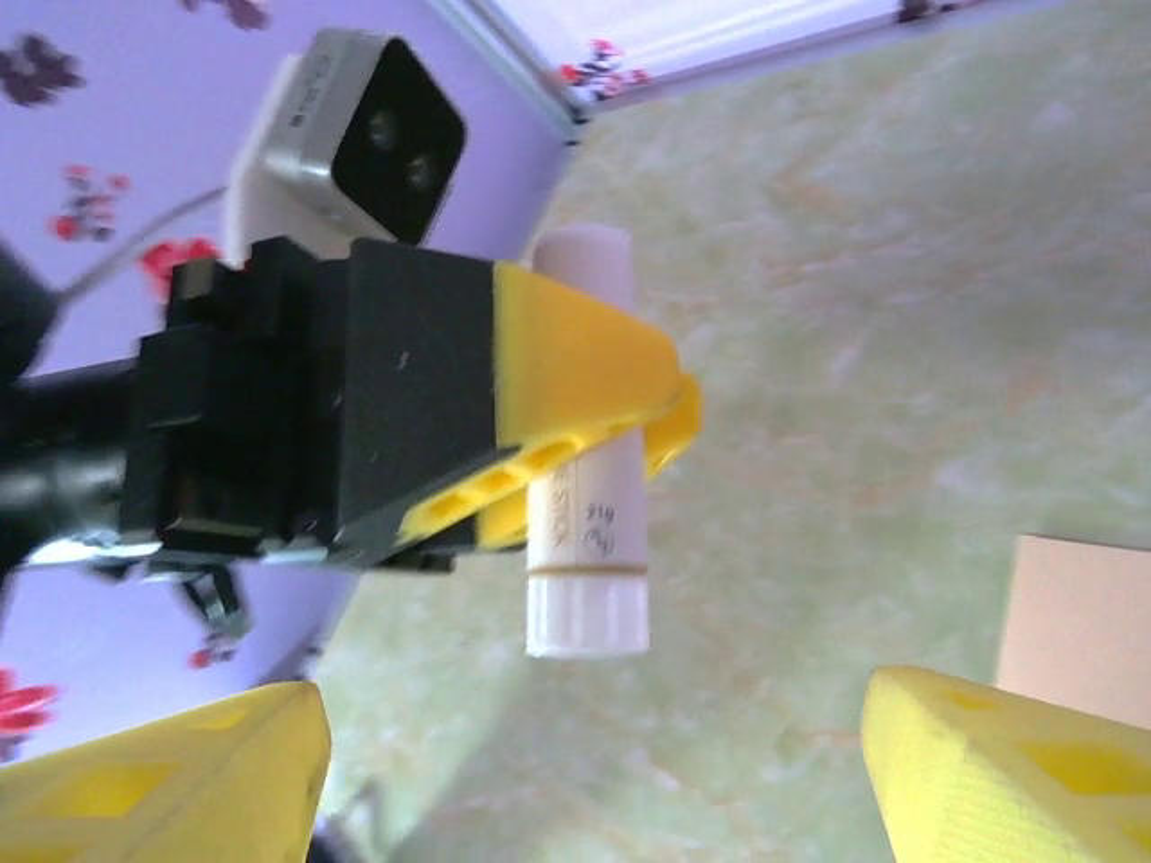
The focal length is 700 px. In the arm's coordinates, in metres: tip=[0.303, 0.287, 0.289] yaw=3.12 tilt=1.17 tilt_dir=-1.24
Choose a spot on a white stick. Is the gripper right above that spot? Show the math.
White stick: pixel (583, 540)
Spot straight below the gripper: (1046, 840)
Gap right in the picture ≈ -0.018 m
Gap up in the picture ≈ 0.038 m
Picture right, in the arm's axes = (cos(yaw), sin(yaw)) = (cos(3.12), sin(3.12)) = (-1.000, 0.022)
Picture up, in the arm's axes = (-sin(yaw), cos(yaw)) = (-0.022, -1.000)
Move = gap right × picture right + gap up × picture up = -0.018 × (-1.000, 0.022) + 0.038 × (-0.022, -1.000) = (0.017, -0.038) m
New position = tip + move = (0.303, 0.287) + (0.017, -0.038) = (0.320, 0.249) m
Length of the move = √(0.017² + (-0.038)²) = 0.042 m
Lined up (within 0.02 m)? 0.042 ≥ 0.02, so no
